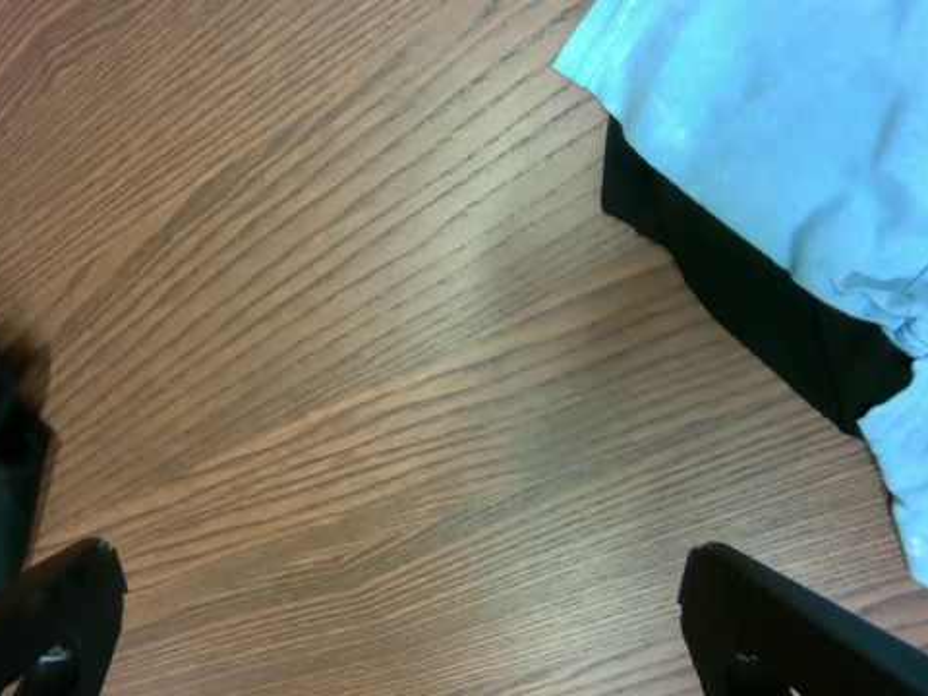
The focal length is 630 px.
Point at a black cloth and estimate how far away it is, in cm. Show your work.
Location: (824, 348)
Edge pixels: (603, 167), (885, 399)
Size in the image = √((885 − 603)² + (399 − 167)²) = 365 px
Actual size ≈ 13.2 cm
Distance from the camera = focal length × actual size / size in the image = 630 × 13.2 / 365 = 22.8 cm
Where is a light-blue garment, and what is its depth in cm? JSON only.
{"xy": [824, 115], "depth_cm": 20.0}
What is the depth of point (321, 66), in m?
0.26
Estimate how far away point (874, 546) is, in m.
0.25
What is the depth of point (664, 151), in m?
0.21
